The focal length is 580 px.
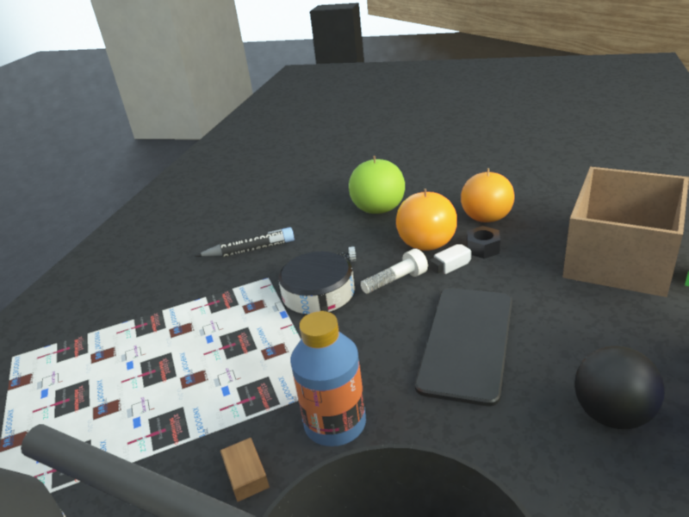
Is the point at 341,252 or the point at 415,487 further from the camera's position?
the point at 341,252

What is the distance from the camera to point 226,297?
693mm

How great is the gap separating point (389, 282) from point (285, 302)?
12.2cm

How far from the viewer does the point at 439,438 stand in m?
0.493

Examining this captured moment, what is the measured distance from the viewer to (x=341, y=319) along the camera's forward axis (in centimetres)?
63.8

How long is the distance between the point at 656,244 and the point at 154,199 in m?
0.723

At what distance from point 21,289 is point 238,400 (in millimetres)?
1896

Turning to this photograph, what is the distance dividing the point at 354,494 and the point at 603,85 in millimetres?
1048

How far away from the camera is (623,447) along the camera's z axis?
18.35 inches

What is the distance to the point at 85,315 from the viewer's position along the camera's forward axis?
694 mm

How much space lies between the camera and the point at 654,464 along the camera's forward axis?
1.478 ft

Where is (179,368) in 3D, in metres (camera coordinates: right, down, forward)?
(-0.171, 0.114, 0.599)

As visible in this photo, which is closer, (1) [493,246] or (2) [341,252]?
(1) [493,246]

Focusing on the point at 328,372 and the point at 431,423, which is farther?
the point at 431,423

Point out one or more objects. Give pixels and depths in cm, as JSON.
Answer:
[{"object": "phone", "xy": [466, 347], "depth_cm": 56.8}, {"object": "bottle", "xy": [327, 382], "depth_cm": 45.5}, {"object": "bin", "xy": [626, 244], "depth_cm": 60.1}, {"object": "marker", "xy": [250, 243], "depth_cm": 76.6}]

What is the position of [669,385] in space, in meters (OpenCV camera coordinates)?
(0.288, 0.113, 0.513)

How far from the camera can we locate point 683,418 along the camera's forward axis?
0.483 metres

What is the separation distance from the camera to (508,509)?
34.4 centimetres
